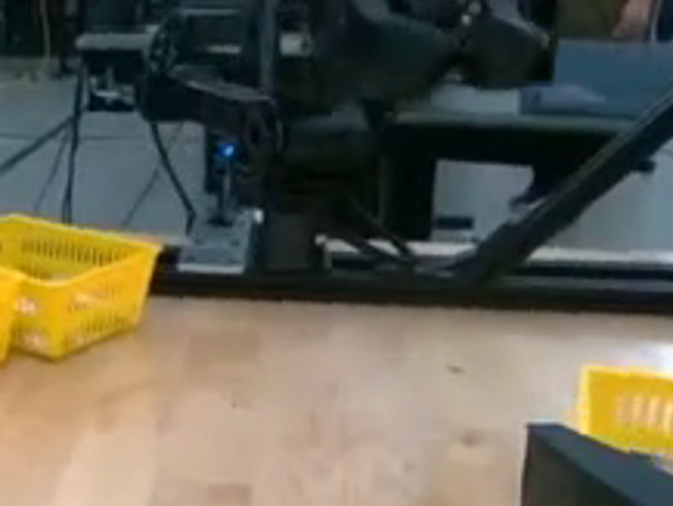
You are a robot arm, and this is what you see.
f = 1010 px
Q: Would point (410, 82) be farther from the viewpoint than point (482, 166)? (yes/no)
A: no
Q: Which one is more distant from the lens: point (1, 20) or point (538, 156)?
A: Between point (1, 20) and point (538, 156), the object deeper in the scene is point (1, 20).
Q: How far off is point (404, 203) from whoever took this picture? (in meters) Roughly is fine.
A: The distance between the lens and point (404, 203) is 1.3 m.
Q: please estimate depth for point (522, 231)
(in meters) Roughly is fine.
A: The depth at point (522, 231) is 0.8 m.
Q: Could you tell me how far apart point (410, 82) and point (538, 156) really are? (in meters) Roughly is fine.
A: Measured in 3D, the distance from point (410, 82) to point (538, 156) is 0.7 m.
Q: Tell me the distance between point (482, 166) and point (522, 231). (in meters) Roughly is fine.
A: Straight-line distance, point (482, 166) to point (522, 231): 0.5 m.
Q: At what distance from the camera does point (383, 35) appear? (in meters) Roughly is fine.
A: The camera's distance to point (383, 35) comes out to 0.6 m.
